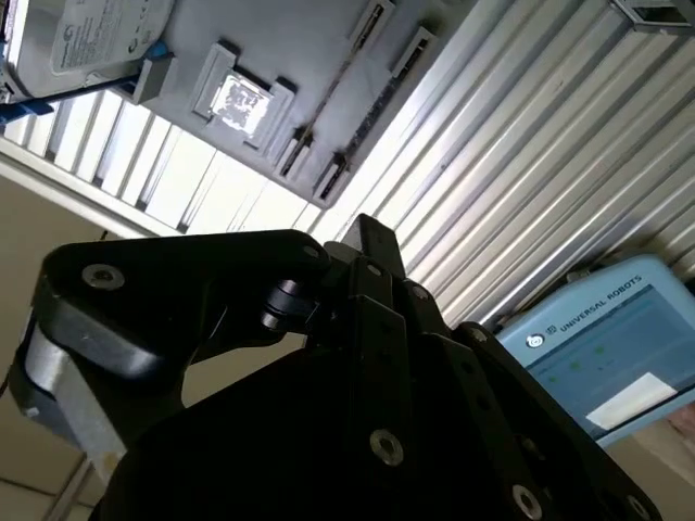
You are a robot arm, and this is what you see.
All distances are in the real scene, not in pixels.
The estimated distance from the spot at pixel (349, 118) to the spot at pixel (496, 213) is 15.3 cm.
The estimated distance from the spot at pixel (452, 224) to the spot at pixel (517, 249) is 6.8 cm.
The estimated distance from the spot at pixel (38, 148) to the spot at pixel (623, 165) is 48.2 cm.
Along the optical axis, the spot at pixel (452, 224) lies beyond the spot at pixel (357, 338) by 29.6 cm.
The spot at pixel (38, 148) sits 35.0 cm from the camera.
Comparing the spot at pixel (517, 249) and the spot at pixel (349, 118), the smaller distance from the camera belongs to the spot at pixel (349, 118).
